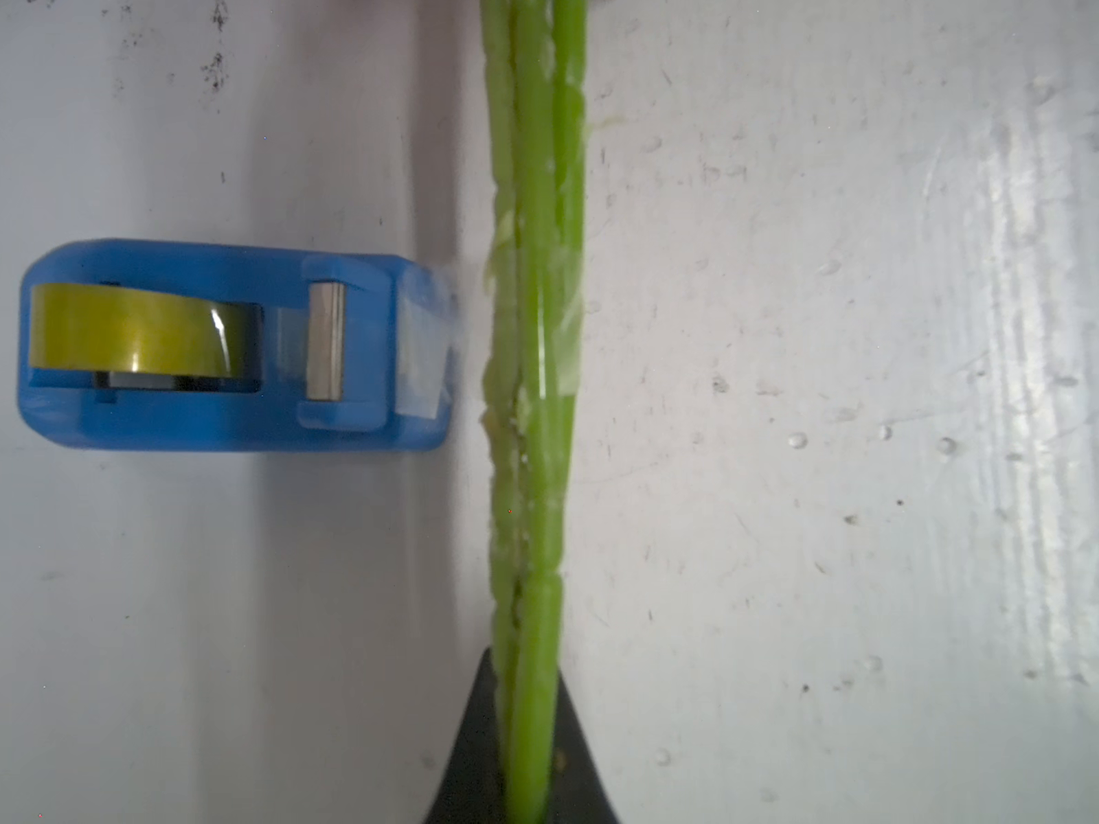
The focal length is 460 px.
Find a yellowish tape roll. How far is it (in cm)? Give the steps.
Position in the image: (98, 327)
Edge pixels: (140, 372), (144, 290)
Apparent size = √((144 − 140)² + (372 − 290)²) = 82 px
Actual size ≈ 1.8 cm
Depth = focal length × actual size / apparent size = 460 × 1.8 / 82 = 10.1 cm
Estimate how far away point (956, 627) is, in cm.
10.3
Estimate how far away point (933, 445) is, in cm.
10.4
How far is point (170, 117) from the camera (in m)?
0.18
